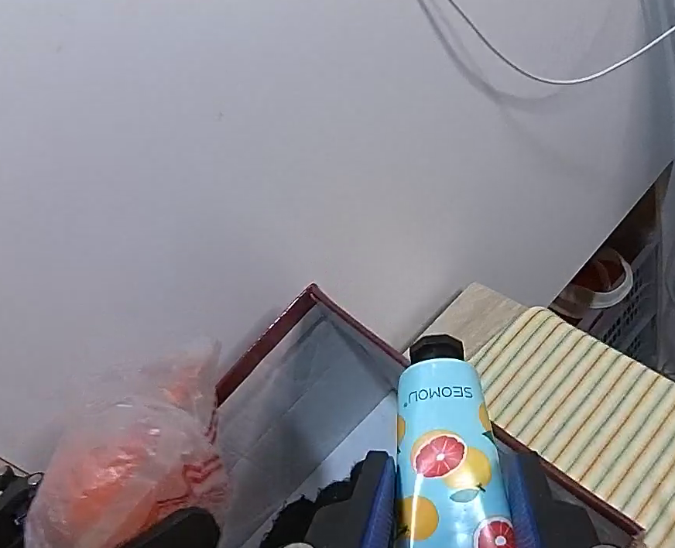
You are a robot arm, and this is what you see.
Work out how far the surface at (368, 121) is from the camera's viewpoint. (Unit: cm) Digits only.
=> 24.3
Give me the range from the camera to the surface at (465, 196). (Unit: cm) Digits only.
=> 30.1
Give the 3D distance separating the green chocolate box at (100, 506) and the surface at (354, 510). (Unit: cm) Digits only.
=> No green chocolate box in view
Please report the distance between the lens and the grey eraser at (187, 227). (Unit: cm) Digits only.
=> Grey eraser not visible
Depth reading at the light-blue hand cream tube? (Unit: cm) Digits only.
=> 9.3
